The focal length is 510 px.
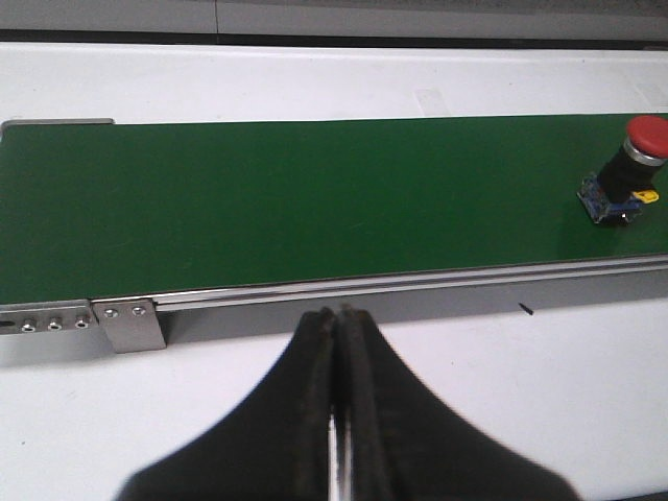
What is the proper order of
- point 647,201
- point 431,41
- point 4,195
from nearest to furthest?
point 4,195 → point 647,201 → point 431,41

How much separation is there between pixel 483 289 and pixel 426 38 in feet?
1.11

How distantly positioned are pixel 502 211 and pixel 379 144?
0.11 metres

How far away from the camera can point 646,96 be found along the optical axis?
2.004ft

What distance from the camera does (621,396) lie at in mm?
378

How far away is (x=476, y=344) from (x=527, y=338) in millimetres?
42

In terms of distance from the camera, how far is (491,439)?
0.07m

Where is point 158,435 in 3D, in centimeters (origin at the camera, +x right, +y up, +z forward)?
(-11.2, -13.2, 32.6)

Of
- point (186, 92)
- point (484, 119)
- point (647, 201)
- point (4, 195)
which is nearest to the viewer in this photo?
point (4, 195)

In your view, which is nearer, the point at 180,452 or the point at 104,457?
the point at 180,452

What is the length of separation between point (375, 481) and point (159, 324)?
0.29 meters

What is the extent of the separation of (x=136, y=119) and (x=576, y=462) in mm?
461

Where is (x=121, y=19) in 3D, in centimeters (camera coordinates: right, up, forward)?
(-22.7, 22.1, 54.9)

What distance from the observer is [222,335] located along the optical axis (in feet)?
1.22

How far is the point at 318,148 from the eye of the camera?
0.40 m

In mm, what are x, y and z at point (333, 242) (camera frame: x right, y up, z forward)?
(-1, -10, 345)

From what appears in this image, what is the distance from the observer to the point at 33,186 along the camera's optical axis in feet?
1.13

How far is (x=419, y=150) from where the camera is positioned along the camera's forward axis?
0.41 m

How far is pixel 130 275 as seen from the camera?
313mm

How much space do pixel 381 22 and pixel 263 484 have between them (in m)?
0.60

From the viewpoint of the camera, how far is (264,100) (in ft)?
1.74

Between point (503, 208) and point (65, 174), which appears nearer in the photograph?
point (65, 174)

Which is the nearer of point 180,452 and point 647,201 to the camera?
point 180,452
